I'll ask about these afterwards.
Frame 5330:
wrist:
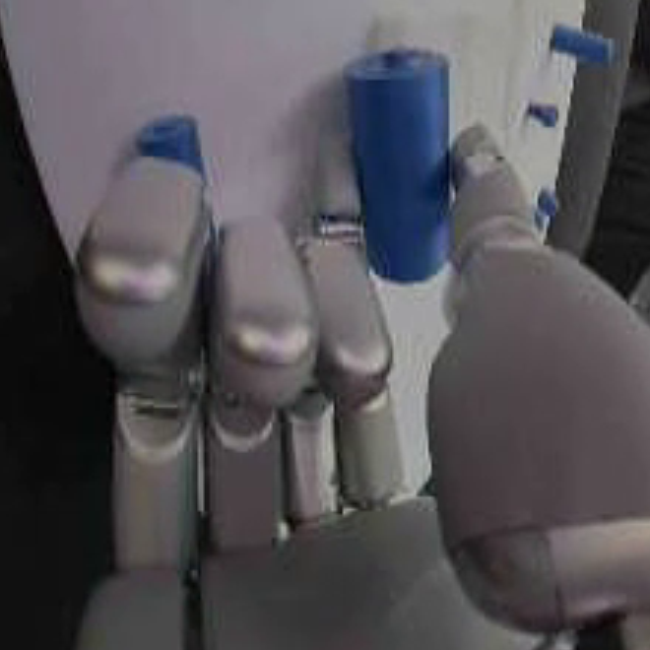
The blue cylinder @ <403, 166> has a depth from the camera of 0.116 m.
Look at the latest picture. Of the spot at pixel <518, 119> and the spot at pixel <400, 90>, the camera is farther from the spot at pixel <518, 119>.
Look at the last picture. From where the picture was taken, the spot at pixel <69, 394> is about 0.105 m away.
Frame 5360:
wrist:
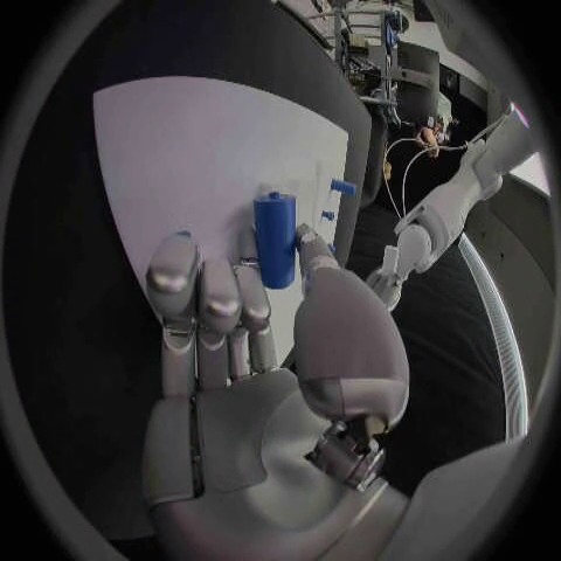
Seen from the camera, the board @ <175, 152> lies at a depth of 0.066 m.
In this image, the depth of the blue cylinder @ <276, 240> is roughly 0.120 m.
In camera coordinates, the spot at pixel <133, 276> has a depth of 0.071 m.
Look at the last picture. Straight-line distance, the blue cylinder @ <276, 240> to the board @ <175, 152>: 0.084 m.
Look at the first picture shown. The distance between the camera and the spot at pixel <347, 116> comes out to 0.128 m.
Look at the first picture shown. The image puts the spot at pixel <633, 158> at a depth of 1.495 m.
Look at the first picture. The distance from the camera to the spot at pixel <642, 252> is 1.119 m.
